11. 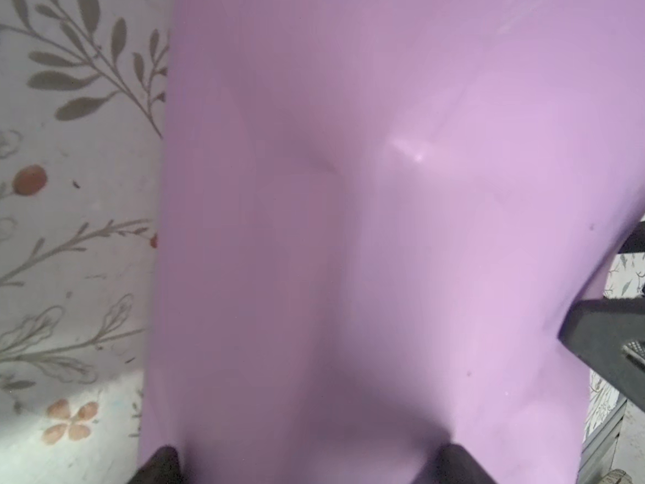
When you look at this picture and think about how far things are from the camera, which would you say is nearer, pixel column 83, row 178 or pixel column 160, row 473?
pixel column 160, row 473

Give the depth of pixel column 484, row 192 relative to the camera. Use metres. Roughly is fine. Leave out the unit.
0.07

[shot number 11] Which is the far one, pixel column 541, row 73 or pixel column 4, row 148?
pixel column 4, row 148

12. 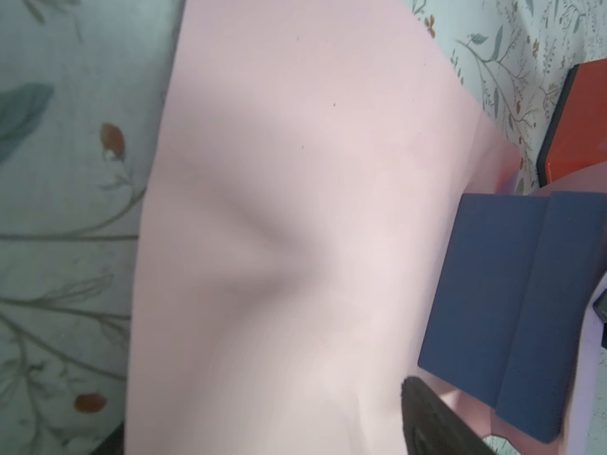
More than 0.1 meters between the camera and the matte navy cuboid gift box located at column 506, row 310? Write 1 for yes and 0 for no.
1

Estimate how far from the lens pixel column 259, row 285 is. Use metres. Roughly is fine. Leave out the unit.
0.11

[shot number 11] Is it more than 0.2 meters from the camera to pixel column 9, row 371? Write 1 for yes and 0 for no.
0

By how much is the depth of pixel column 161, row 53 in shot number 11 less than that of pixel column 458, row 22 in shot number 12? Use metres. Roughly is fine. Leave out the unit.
0.08

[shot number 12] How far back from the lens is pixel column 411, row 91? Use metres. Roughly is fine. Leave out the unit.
0.16

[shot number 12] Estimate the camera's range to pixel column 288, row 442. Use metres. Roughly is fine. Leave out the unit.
0.13

